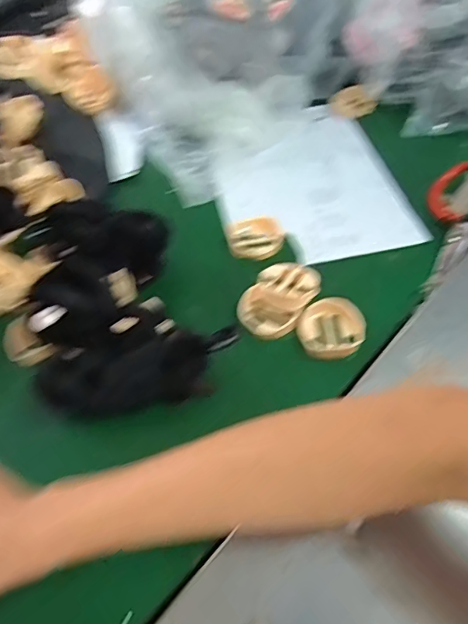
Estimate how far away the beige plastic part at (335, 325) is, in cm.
43.7
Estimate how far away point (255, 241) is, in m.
0.514
